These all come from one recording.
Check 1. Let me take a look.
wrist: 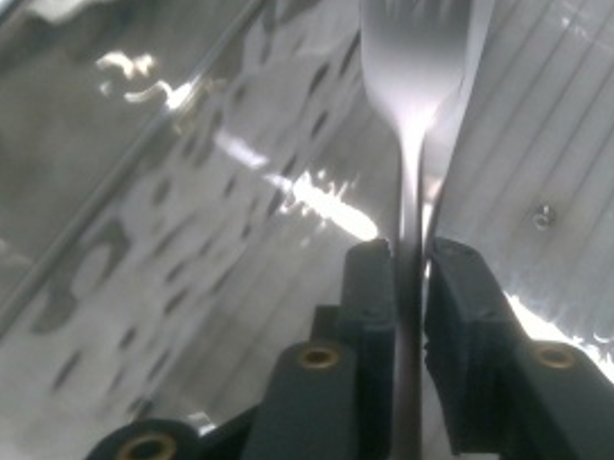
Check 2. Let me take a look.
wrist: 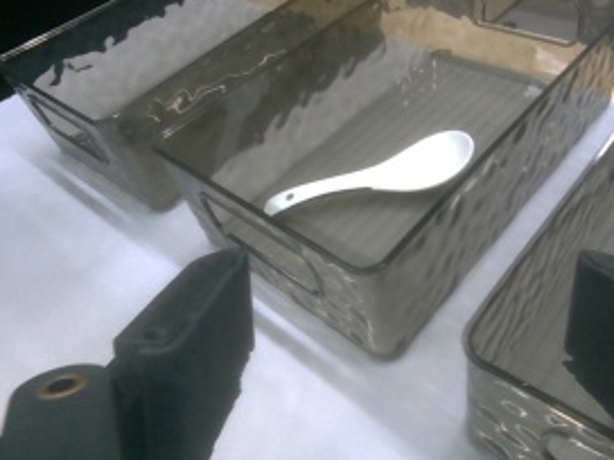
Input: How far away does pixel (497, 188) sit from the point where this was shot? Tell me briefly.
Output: Depth: 234mm.
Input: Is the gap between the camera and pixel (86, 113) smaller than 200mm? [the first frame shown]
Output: yes
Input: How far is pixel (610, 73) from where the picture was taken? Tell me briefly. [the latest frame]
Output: It's roughly 294mm from the lens.
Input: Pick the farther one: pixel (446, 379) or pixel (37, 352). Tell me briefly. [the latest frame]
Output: Pixel (37, 352) is more distant.
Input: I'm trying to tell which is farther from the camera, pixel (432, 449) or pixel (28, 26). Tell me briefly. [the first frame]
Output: Pixel (432, 449) is further.
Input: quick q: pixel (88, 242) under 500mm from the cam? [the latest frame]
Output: yes
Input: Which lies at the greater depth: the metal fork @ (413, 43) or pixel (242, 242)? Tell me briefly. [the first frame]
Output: Pixel (242, 242), it's more distant.
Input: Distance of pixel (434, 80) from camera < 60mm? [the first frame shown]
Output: no
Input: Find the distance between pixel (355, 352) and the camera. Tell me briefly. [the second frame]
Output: Around 243mm.
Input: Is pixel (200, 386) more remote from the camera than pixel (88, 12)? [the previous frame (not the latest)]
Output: yes
